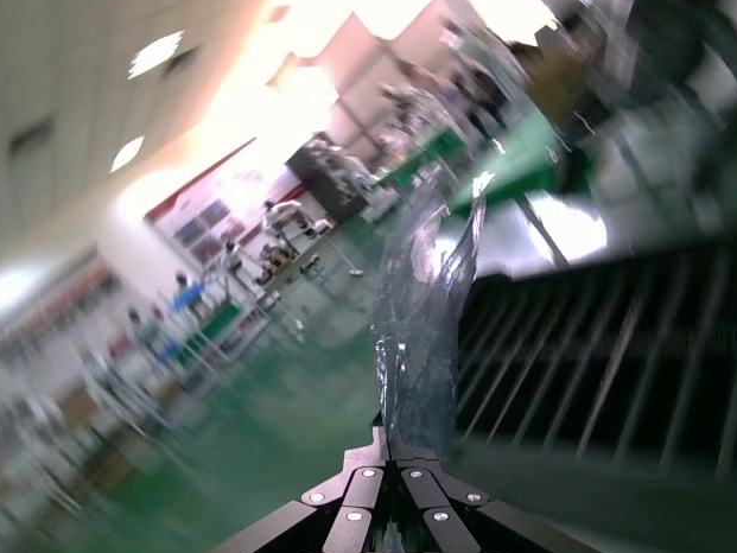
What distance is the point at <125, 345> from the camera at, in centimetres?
around 650.8 cm

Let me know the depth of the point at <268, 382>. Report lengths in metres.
around 4.543 m

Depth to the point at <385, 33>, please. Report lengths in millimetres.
around 6549 mm

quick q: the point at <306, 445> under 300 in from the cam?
yes

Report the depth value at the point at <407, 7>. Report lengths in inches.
around 241.1 in

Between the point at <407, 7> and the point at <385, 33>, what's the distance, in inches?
around 20.8 in

